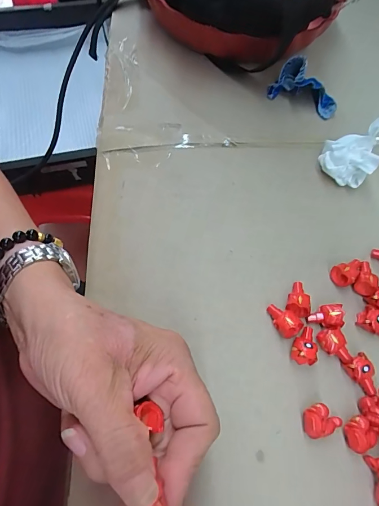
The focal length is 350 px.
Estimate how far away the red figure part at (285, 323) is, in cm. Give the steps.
Edges: (266, 308), (298, 333)
Physical size ≈ 2.9 cm
Apparent size = √((298 - 266)² + (333 - 308)²) = 41 px
Depth = focal length × physical size / apparent size = 350 × 2.9 / 41 = 24.8 cm
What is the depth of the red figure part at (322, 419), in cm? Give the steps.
Edges: (302, 421), (342, 421)
Physical size ≈ 2.5 cm
Apparent size = 342 - 302 = 40 px
Depth = focal length × physical size / apparent size = 350 × 2.5 / 40 = 21.9 cm
